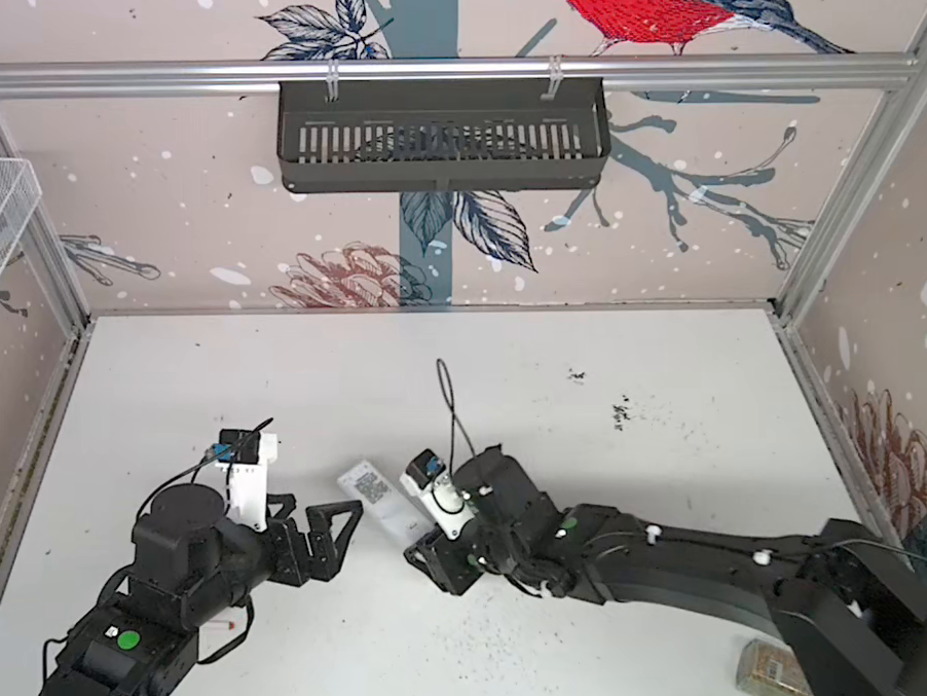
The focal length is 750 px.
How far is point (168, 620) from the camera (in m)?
0.591
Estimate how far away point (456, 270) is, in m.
1.248
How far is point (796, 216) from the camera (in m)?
1.153
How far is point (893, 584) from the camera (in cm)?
48.6
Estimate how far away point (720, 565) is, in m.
0.539
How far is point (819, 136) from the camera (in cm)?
105.2
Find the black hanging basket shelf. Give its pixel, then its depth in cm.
(334, 137), 97.7 cm
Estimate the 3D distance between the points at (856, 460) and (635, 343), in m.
0.357
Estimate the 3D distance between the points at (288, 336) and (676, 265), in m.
0.657
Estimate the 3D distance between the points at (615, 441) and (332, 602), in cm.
45.7
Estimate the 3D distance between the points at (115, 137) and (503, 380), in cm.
66.6
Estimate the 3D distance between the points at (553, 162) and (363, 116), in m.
0.255
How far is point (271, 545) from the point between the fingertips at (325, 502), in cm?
10.2
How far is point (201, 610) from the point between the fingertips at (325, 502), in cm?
18.8
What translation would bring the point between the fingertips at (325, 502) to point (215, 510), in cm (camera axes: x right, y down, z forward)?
-7.1, -2.4, -17.9
